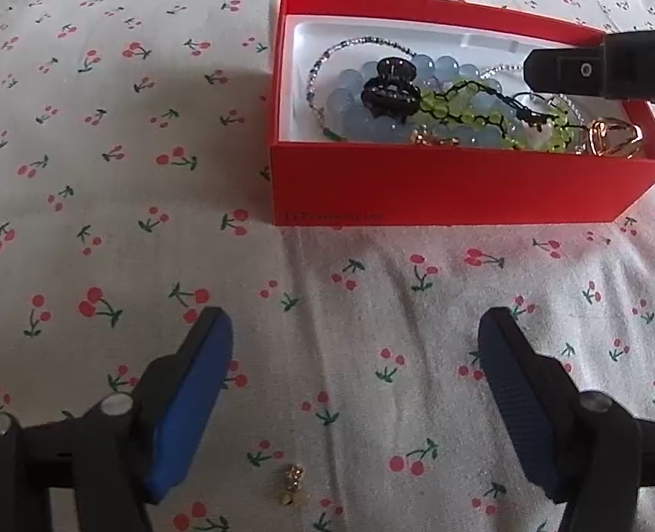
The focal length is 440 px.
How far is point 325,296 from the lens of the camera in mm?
168

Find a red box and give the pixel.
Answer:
(466, 183)

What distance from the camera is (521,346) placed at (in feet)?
0.309

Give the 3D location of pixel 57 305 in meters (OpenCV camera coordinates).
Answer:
(-0.105, 0.019, 0.150)

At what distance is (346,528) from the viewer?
131mm

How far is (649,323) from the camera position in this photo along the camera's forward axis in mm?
169

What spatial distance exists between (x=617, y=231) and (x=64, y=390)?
10.13 inches

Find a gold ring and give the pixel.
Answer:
(613, 140)

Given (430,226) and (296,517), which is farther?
(430,226)

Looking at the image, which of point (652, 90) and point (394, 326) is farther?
point (394, 326)

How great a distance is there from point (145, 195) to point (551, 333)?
17.9cm

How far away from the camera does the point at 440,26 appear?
18.5 cm

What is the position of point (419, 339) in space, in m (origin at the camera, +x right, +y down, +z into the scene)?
(0.034, 0.028, 0.164)

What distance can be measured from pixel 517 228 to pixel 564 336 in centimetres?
5.4

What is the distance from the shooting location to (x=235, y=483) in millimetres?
135

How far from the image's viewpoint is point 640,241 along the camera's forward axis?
0.188 metres

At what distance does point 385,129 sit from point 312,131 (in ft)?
0.091

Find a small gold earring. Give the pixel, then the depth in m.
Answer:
[293,483], 0.137 m

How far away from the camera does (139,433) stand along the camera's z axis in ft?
0.238

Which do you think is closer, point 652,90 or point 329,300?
point 652,90
